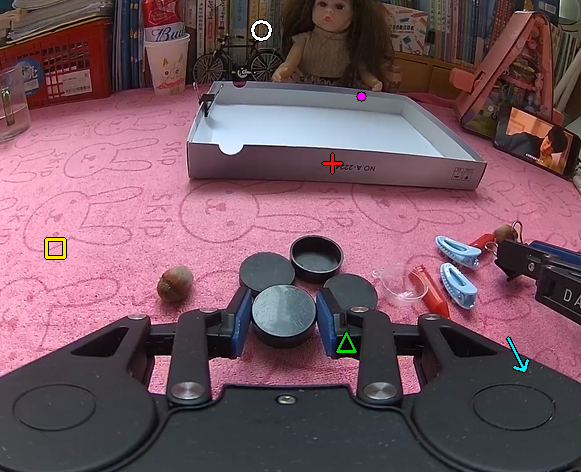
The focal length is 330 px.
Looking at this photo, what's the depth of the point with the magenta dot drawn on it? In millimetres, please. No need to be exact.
472 mm

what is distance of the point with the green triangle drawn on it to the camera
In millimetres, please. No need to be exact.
103 mm

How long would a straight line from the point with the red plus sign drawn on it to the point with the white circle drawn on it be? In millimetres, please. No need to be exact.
422 mm

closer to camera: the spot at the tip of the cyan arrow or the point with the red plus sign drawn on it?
the spot at the tip of the cyan arrow

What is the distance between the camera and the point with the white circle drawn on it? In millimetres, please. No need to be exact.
537 mm

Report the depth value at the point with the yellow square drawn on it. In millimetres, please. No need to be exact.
199 mm

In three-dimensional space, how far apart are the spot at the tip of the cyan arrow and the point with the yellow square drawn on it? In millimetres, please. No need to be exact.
271 mm

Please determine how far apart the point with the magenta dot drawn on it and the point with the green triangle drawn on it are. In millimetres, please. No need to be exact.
457 mm

